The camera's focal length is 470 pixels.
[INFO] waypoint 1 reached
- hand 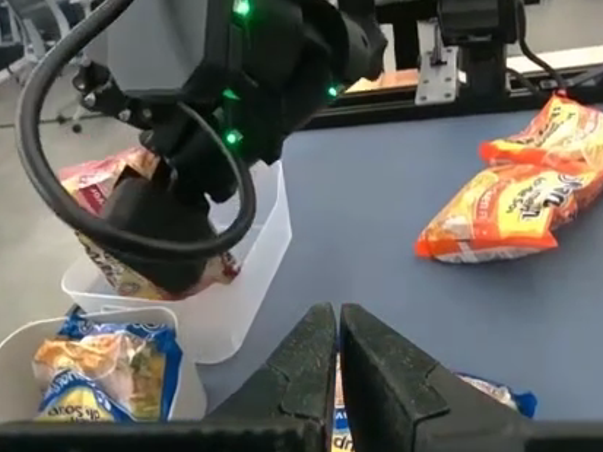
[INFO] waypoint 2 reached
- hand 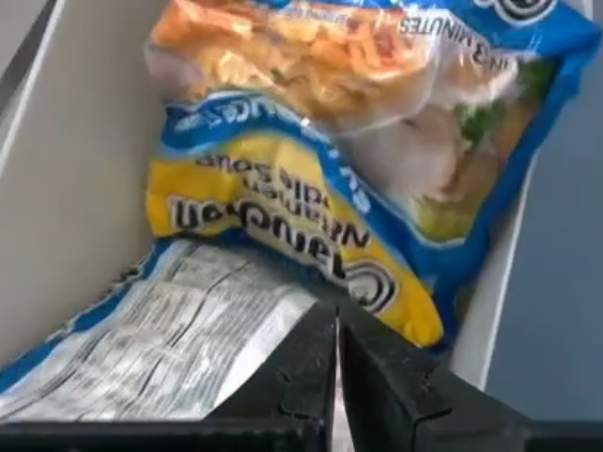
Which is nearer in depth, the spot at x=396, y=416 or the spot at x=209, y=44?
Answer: The spot at x=396, y=416.
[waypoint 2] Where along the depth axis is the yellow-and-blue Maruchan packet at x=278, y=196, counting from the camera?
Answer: 136 millimeters.
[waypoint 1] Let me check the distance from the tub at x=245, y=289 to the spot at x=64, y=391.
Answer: 155 millimeters.
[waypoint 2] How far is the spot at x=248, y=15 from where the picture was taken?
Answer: 114 millimeters.
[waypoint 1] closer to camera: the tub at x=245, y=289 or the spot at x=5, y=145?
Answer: The tub at x=245, y=289.
